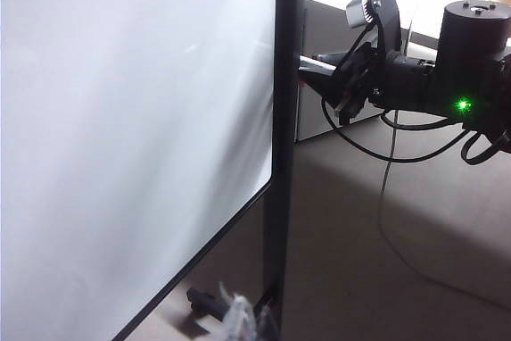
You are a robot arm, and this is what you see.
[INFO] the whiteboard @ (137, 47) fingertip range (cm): 26.4
